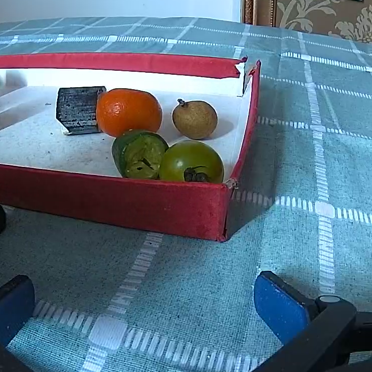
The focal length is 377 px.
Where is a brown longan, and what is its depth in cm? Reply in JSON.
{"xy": [194, 117], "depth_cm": 25.0}
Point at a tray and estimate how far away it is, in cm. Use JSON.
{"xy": [47, 187], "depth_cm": 18.9}
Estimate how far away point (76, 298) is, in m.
0.159
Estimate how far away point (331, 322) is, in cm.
7.7
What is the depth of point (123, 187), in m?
0.175
